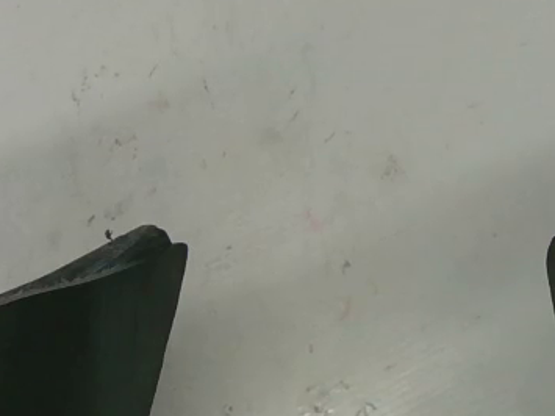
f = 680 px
1. I need to know: is point x=469, y=118 over 0.6m from the camera? Return a boolean.
false
2. Estimate, in the real 3D scene, the distance from point x=365, y=279 to point x=219, y=312. Measure in meters. Roughly is fine.
0.07m
3. How distant is point x=155, y=158 from point x=196, y=369 (meters)? Roughly is fine.
0.12m
4. Give the depth of point x=474, y=210 relative to the camera. Measure in meters. Roughly is fine.
0.32m
5. What's the distance to point x=196, y=369 from the camera position (meters)? Roughly is fine.
0.34m
6. Measure how far point x=469, y=118 and point x=327, y=293 are from each other. Measure in meters. Roughly is fine.
0.11m
7. Judge whether point x=155, y=158 lies more than 0.8m away from the camera. Return a boolean.
false
